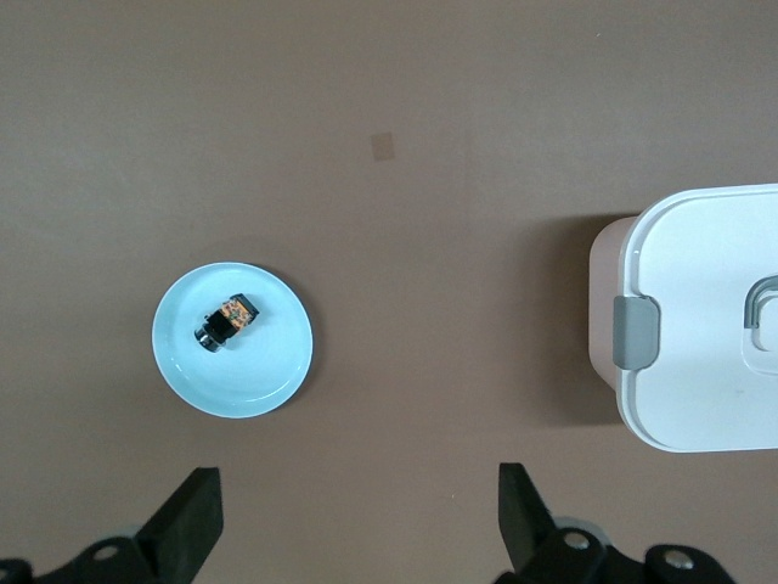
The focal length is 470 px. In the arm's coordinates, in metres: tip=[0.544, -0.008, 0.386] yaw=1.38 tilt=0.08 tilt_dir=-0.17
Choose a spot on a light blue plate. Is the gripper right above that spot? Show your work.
Light blue plate: at (244, 380)
Spot straight below the gripper: (383, 295)
Gap right in the picture ≈ -0.168 m
Gap up in the picture ≈ -0.100 m
Picture right, in the arm's axes = (cos(yaw), sin(yaw)) = (cos(1.38), sin(1.38)) = (0.190, 0.982)
Picture up, in the arm's axes = (-sin(yaw), cos(yaw)) = (-0.982, 0.190)
Move = gap right × picture right + gap up × picture up = -0.168 × (0.190, 0.982) + (-0.100) × (-0.982, 0.190) = (0.066, -0.184) m
Target = tip + move = (0.544, -0.008) + (0.066, -0.184) = (0.610, -0.192) m
Distance to move = √(0.066² + (-0.184)²) = 0.195 m
Lined up (within 0.02 m)? 0.195 ≥ 0.02, so no
